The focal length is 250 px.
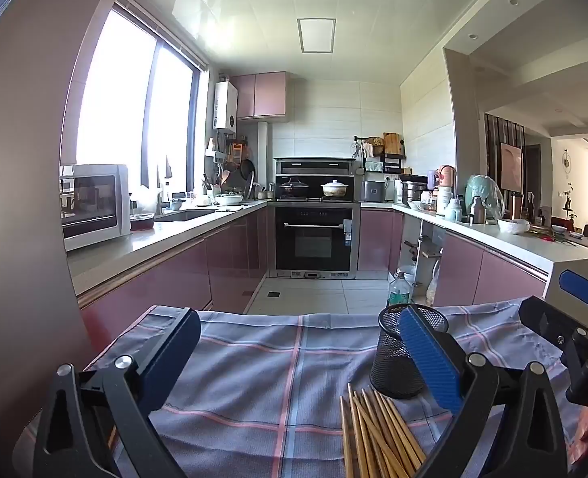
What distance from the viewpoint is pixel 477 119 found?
4.659 ft

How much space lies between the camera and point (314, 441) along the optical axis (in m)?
0.193

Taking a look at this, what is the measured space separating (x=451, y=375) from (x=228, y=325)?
40.2cm

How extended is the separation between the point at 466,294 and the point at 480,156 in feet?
4.039

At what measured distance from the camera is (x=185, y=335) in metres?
0.093

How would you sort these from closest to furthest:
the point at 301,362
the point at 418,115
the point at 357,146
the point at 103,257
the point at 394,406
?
the point at 394,406
the point at 301,362
the point at 103,257
the point at 418,115
the point at 357,146

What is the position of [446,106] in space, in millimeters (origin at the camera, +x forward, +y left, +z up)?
(1518, -1234, 1081)

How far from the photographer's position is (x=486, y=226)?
1040 mm

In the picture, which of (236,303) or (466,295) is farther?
(236,303)

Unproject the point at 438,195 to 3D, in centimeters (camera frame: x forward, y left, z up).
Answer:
(166.5, -111.7, 33.9)

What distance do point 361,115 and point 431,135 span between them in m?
1.015

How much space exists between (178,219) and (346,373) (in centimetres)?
153.3

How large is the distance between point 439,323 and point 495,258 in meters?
0.834

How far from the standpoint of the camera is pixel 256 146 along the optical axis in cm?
279.8

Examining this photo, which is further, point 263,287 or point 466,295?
point 263,287

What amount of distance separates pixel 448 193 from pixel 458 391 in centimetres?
192.2

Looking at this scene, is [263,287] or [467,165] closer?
[467,165]

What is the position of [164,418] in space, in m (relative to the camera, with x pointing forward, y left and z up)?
(0.199, 0.150, -0.204)

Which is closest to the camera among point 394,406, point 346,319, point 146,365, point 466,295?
point 146,365

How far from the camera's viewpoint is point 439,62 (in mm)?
1435

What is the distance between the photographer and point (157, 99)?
1.496 meters

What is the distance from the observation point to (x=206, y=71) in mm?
1981

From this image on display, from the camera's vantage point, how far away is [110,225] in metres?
0.650
